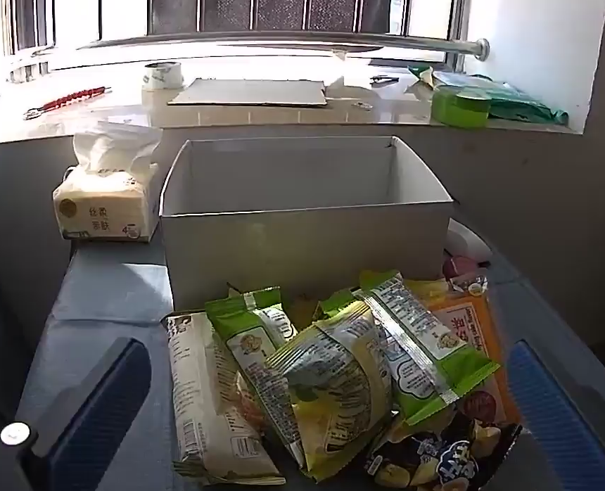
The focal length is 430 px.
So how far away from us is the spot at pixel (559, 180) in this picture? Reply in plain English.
I'd say 0.743 meters.

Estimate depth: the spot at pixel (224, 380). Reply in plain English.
About 0.319 meters.

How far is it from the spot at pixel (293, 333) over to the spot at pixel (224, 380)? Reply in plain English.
Straight line: 0.066 meters.

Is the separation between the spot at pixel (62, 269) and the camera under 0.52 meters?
no

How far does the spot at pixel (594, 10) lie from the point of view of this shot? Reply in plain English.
0.597 meters, roughly.

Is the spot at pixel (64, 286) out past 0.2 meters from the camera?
yes

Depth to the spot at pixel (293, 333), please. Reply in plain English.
0.340 meters from the camera.

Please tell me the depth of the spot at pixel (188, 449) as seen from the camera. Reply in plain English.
I'd estimate 0.266 meters.

